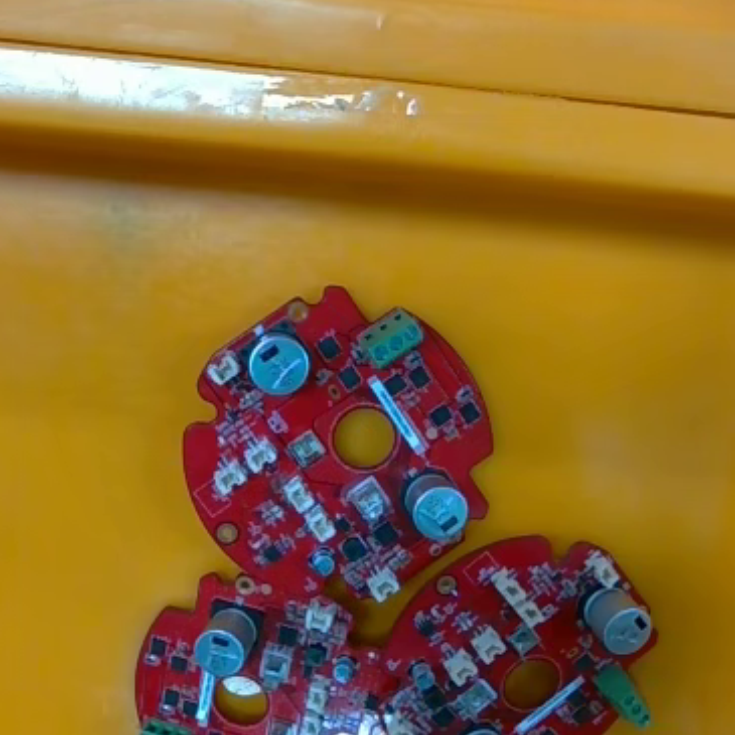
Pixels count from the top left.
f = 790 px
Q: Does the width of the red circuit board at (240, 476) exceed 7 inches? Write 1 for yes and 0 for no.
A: 0
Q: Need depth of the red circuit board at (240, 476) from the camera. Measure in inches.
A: approximately 9.2 inches
